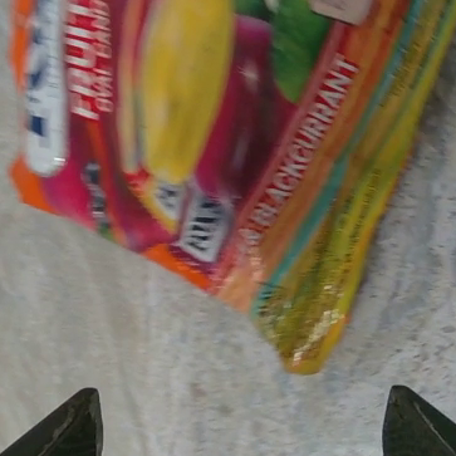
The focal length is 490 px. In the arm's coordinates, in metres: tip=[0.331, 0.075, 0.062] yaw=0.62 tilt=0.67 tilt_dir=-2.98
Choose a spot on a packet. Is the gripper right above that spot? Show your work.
Packet: at (224, 86)
Going straight down, the gripper lands at: (344, 338)
Offset right in the image ~ -0.022 m
Offset up in the image ~ 0.065 m
Image right, in the arm's axes = (cos(yaw), sin(yaw)) = (cos(0.62), sin(0.62)) = (0.814, 0.581)
Image up, in the arm's axes = (-sin(yaw), cos(yaw)) = (-0.581, 0.814)
Move = offset right * image right + offset up * image up = -0.022 * (0.814, 0.581) + 0.065 * (-0.581, 0.814) = (-0.056, 0.040) m
Goal = tip + move = (0.331, 0.075) + (-0.056, 0.040) = (0.275, 0.115) m
Length of the move = sqrt((-0.056)**2 + 0.040**2) = 0.069 m
Lined up (within 0.02 m)? 0.069 >= 0.02, so no
